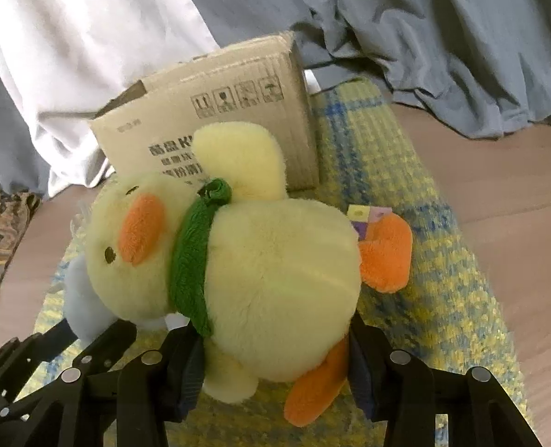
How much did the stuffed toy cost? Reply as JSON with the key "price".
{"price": "can't tell from the photo"}
Tell me the distance from the viewpoint to the yellow duck plush near 261,268.
8.1 centimeters, roughly.
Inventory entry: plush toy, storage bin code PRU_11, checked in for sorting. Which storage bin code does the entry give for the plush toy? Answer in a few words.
PRU_11
Range to the surface at 70,209?
The depth is 47.4 centimeters.
Depth estimate for the surface at 214,89, please.
The depth is 22.5 centimeters.
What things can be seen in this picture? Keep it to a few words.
Plush duck, cardboard box, woven mat, cloth, black gripper
depth from camera for the surface at 493,221
The surface at 493,221 sits about 21.8 centimeters away.
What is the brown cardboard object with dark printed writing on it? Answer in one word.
Box
